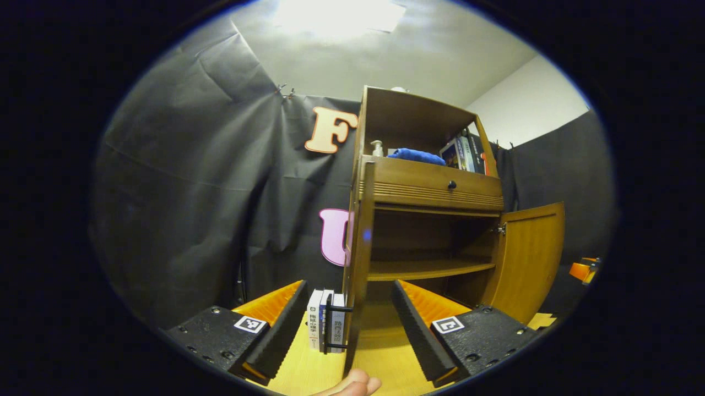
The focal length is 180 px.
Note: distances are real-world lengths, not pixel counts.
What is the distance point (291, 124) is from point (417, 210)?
0.767 metres

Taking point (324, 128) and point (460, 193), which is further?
point (324, 128)

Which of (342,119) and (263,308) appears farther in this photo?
(342,119)

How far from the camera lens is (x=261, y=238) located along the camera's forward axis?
591 millimetres

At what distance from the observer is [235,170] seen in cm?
50.3

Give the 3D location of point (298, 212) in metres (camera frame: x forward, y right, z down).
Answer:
(0.736, -0.229, 0.056)

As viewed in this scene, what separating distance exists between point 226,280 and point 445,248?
38.06 inches

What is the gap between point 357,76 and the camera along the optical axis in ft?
4.762

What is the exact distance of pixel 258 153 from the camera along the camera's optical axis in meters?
0.592

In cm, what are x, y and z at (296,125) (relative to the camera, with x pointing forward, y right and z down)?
(80.0, -28.3, -43.8)

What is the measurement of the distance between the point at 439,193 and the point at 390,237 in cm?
38.4

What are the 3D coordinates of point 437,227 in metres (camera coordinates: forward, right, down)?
(0.786, 0.423, 0.150)

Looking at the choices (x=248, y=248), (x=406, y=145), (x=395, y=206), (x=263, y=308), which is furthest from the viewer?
(x=406, y=145)

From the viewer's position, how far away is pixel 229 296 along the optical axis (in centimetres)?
43.2

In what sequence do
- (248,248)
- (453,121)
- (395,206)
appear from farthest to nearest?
(453,121), (248,248), (395,206)

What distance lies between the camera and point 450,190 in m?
0.455

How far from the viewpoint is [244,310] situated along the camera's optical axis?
0.076 metres

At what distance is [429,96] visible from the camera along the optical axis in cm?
167.1

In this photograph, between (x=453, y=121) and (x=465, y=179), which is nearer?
(x=465, y=179)

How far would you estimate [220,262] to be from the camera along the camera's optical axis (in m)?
0.413

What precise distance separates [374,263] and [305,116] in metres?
0.859

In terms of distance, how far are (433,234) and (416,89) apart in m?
1.927

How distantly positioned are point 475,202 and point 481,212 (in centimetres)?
5.3
